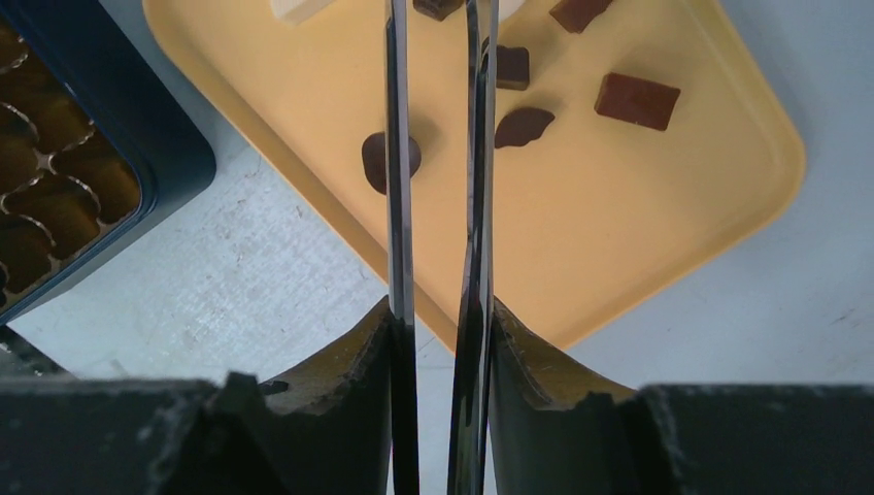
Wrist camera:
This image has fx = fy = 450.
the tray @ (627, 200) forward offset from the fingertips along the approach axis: 0.098 m
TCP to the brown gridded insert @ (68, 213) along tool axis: 0.104 m
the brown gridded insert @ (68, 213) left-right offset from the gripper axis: 0.224 m left
